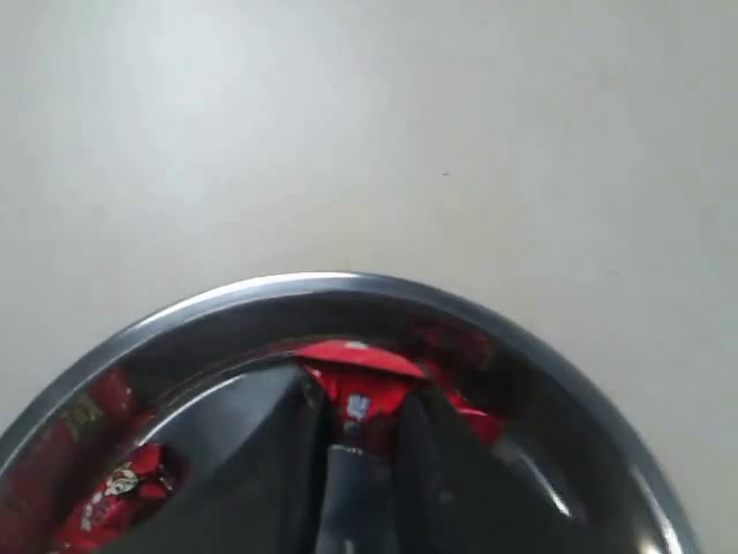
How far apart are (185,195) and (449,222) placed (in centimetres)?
10.7

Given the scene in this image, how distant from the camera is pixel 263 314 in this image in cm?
18.6

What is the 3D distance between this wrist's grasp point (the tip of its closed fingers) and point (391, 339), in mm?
74

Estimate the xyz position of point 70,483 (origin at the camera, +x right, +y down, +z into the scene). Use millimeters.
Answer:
(-101, 78, 196)

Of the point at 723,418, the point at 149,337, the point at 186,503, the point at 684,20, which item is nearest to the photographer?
the point at 186,503

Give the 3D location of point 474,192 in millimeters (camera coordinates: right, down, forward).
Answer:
(43, -25, 228)

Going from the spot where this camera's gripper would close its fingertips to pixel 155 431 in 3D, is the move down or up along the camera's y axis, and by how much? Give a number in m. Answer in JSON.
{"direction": "down", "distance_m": 0.031}

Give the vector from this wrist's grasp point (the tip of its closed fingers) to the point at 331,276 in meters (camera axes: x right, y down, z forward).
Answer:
(-0.011, -0.025, 0.063)

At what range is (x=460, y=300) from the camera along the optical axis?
181 millimetres

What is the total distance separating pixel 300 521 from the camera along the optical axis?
0.07 m

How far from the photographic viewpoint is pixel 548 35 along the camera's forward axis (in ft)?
0.79

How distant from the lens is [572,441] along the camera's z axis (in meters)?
0.18

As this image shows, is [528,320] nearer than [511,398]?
No

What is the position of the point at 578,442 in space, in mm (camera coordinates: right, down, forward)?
(67, 60, 181)

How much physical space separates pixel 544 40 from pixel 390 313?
0.14 meters

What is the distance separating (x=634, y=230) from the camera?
22.2cm

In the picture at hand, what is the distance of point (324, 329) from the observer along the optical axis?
19.3 cm

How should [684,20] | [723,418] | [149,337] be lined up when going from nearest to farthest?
[149,337], [723,418], [684,20]

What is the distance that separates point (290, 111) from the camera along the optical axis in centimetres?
23.8

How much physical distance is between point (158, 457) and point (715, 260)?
0.21 metres

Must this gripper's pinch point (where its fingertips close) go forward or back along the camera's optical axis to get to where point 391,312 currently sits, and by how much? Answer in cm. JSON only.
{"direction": "forward", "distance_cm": 6.2}

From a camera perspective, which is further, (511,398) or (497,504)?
(511,398)

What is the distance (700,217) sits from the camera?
222 mm

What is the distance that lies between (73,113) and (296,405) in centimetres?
20.2

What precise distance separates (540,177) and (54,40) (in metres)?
0.21

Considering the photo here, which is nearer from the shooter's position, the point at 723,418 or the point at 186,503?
the point at 186,503

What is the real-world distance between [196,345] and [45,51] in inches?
6.10
